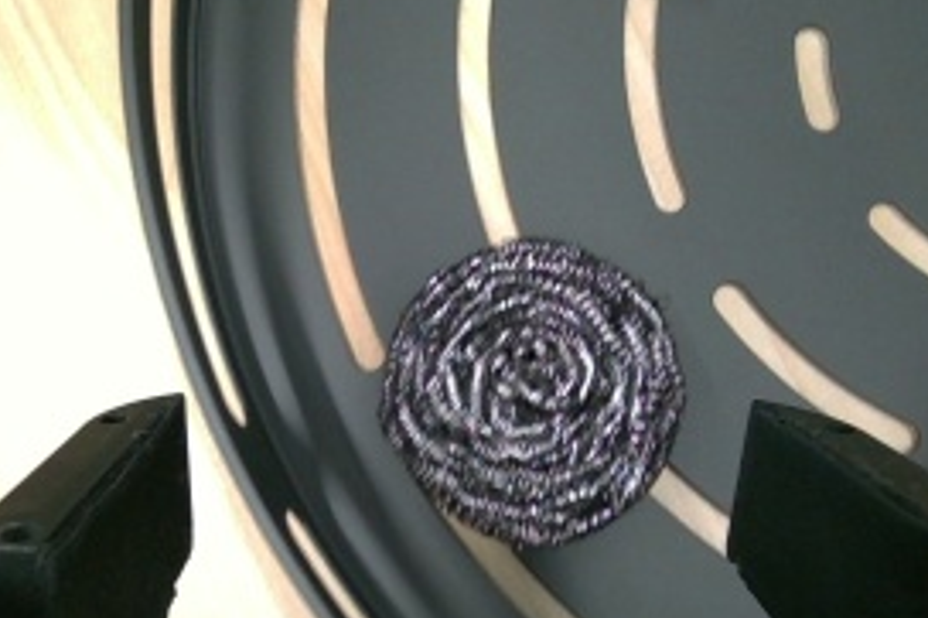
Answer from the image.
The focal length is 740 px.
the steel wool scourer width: 56 millimeters
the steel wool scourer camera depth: 135 millimeters
